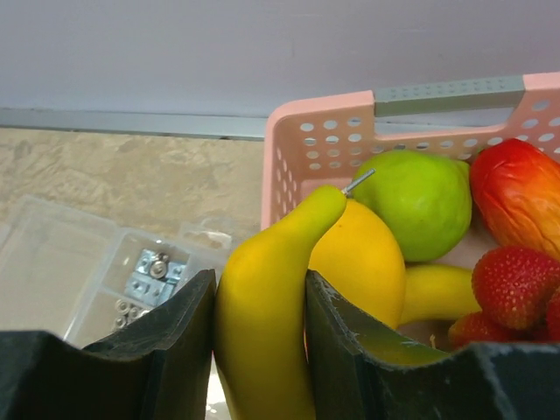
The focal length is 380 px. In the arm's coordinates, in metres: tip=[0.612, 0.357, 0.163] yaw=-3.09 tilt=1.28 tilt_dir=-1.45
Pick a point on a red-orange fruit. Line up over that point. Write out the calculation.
Red-orange fruit: at (539, 206)
Where the gripper would land: (261, 282)
Gap right in the image ≈ 0.139 m
Gap up in the image ≈ 0.055 m
Image right, in the arm's axes = (cos(yaw), sin(yaw)) = (cos(-3.09), sin(-3.09)) = (-0.999, -0.052)
Image up, in the arm's axes = (-sin(yaw), cos(yaw)) = (0.052, -0.999)
Move = gap right · image right + gap up · image up = 0.139 · (-0.999, -0.052) + 0.055 · (0.052, -0.999) = (-0.136, -0.062) m
Goal = tip + move = (0.612, 0.357) + (-0.136, -0.062) = (0.476, 0.295) m
Distance to move = √((-0.136)² + (-0.062)²) = 0.149 m
Lined up before the move (within 0.02 m)? 0.149 ≥ 0.02, so no
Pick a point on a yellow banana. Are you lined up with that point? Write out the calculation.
Yellow banana: at (264, 332)
Where the gripper would land: (261, 282)
Gap right in the image ≈ 0.007 m
Gap up in the image ≈ -0.022 m
Image right, in the arm's axes = (cos(yaw), sin(yaw)) = (cos(-3.09), sin(-3.09)) = (-0.999, -0.052)
Image up, in the arm's axes = (-sin(yaw), cos(yaw)) = (0.052, -0.999)
Move = gap right · image right + gap up · image up = 0.007 · (-0.999, -0.052) + (-0.022) · (0.052, -0.999) = (-0.008, 0.022) m
Goal = tip + move = (0.612, 0.357) + (-0.008, 0.022) = (0.604, 0.379) m
Distance to move = √((-0.008)² + 0.022²) = 0.023 m
Lined up (within 0.02 m)? 0.023 ≥ 0.02, so no
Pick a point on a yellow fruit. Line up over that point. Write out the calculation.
Yellow fruit: at (361, 263)
Where the gripper would land: (261, 282)
Gap right in the image ≈ 0.039 m
Gap up in the image ≈ 0.018 m
Image right, in the arm's axes = (cos(yaw), sin(yaw)) = (cos(-3.09), sin(-3.09)) = (-0.999, -0.052)
Image up, in the arm's axes = (-sin(yaw), cos(yaw)) = (0.052, -0.999)
Move = gap right · image right + gap up · image up = 0.039 · (-0.999, -0.052) + 0.018 · (0.052, -0.999) = (-0.038, -0.020) m
Goal = tip + move = (0.612, 0.357) + (-0.038, -0.020) = (0.574, 0.337) m
Distance to move = √((-0.038)² + (-0.020)²) = 0.043 m
Lined up before the move (within 0.02 m)? 0.043 ≥ 0.02, so no
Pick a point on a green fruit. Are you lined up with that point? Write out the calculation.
Green fruit: at (417, 201)
Where the gripper would land: (261, 282)
Gap right in the image ≈ 0.073 m
Gap up in the image ≈ 0.056 m
Image right, in the arm's axes = (cos(yaw), sin(yaw)) = (cos(-3.09), sin(-3.09)) = (-0.999, -0.052)
Image up, in the arm's axes = (-sin(yaw), cos(yaw)) = (0.052, -0.999)
Move = gap right · image right + gap up · image up = 0.073 · (-0.999, -0.052) + 0.056 · (0.052, -0.999) = (-0.070, -0.060) m
Goal = tip + move = (0.612, 0.357) + (-0.070, -0.060) = (0.542, 0.297) m
Distance to move = √((-0.070)² + (-0.060)²) = 0.092 m
Lined up (within 0.02 m)? 0.092 ≥ 0.02, so no
